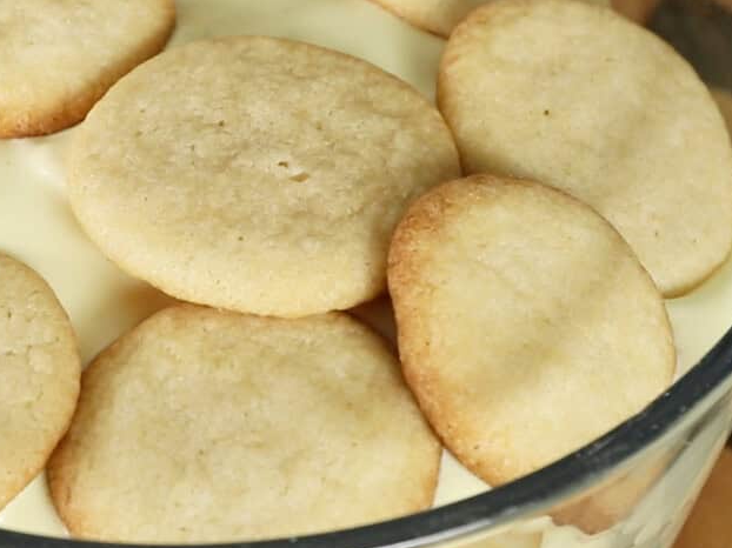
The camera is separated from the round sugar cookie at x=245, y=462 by 14.9in.
